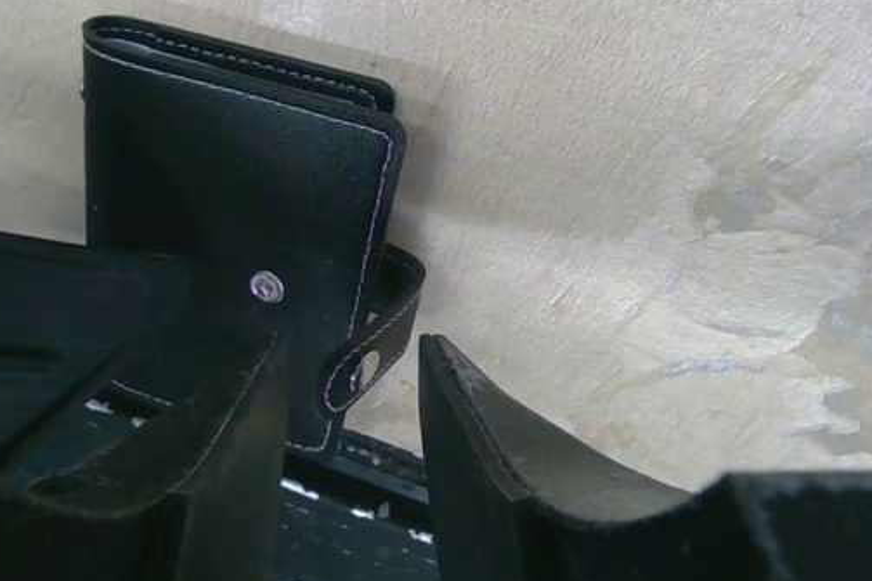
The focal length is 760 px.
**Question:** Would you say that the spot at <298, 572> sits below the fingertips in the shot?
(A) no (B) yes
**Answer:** (B) yes

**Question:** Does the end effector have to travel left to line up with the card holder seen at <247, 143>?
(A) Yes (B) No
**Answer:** (A) Yes

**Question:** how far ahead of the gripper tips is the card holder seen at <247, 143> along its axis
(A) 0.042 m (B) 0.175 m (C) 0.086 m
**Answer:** (A) 0.042 m

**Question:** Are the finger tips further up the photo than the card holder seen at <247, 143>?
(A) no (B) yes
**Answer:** (A) no

